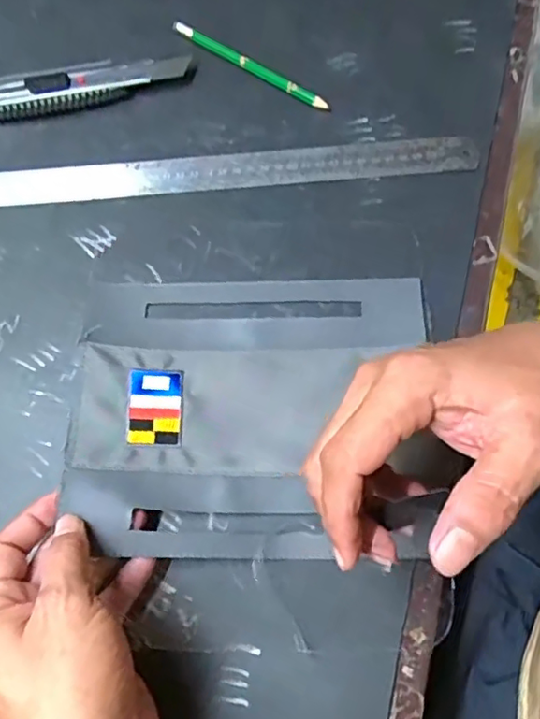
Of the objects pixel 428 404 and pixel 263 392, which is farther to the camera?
pixel 263 392

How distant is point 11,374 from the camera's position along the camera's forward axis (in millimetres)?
377

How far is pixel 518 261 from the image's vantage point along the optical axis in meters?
1.252

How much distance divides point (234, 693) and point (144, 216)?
30.7 centimetres

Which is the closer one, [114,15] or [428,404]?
[428,404]

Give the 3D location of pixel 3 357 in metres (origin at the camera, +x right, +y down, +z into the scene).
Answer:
(-0.172, -0.001, 0.380)

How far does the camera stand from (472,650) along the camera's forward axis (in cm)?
37.9

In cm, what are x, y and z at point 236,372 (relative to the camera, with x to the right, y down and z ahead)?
(-2.1, 0.8, 37.2)

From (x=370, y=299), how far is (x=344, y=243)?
0.046m

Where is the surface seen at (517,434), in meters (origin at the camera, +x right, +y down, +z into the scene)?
(0.096, 0.029, 0.231)

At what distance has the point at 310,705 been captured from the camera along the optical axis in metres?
0.311

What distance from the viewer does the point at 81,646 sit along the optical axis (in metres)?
0.245

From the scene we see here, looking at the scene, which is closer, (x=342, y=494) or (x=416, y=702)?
(x=342, y=494)

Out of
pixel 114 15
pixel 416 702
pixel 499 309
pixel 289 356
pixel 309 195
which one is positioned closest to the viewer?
pixel 416 702

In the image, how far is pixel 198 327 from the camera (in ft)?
1.263

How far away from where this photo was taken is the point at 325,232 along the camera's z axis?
1.348 ft

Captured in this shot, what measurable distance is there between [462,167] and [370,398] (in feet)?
0.811

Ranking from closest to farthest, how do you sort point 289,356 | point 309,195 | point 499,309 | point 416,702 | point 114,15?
point 416,702 → point 289,356 → point 309,195 → point 114,15 → point 499,309

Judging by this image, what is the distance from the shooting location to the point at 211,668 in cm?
32.0

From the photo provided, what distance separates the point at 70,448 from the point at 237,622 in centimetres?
13.6

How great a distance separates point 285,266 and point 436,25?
0.776ft

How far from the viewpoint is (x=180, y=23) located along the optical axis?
1.528 feet

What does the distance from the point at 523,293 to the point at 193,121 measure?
3.270 ft
